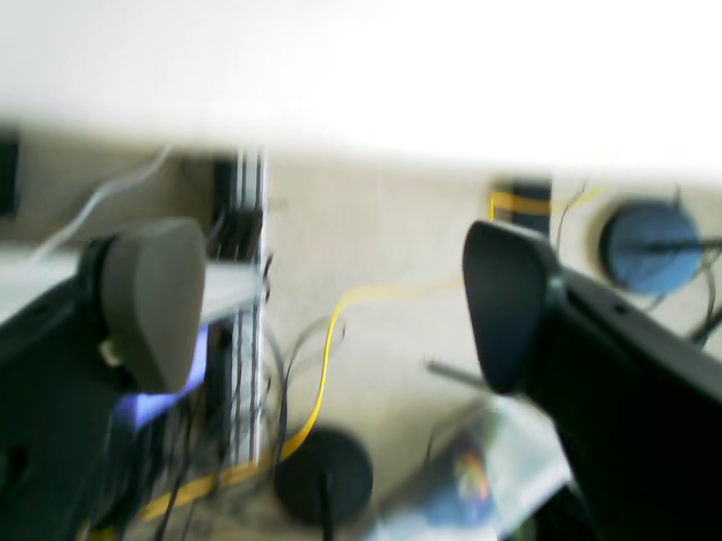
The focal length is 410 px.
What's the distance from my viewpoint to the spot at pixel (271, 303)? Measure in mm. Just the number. 928
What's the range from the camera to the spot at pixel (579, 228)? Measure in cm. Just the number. 101.8
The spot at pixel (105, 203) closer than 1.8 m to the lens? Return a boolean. True
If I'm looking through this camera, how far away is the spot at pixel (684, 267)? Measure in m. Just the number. 1.045
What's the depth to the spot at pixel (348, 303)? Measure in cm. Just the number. 95.0
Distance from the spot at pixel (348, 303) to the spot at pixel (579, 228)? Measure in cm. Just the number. 57.8
